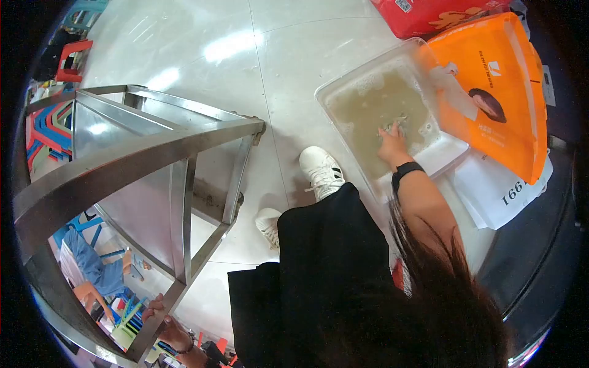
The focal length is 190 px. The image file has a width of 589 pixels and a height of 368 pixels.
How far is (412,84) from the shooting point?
39.8 centimetres

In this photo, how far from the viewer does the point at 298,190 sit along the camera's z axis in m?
0.581

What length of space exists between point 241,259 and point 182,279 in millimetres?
448

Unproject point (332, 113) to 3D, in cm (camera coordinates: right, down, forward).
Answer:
(7.6, -17.8, 44.9)

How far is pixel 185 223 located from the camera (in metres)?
0.213

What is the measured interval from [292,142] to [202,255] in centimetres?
37.3

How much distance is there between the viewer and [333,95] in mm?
434

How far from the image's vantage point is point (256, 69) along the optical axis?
0.458 m

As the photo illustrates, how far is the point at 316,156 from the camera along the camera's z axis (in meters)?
0.483

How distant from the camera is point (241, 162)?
1.309 ft

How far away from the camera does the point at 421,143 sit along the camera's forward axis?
0.455 meters

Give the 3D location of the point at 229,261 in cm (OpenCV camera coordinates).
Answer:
(-29.6, 31.4, 68.7)

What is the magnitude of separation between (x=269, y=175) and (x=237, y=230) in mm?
254

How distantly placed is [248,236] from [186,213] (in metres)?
0.469

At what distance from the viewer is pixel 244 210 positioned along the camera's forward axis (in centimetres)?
62.2

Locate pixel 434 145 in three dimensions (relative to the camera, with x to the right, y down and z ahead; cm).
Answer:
(37.7, -11.0, 43.4)
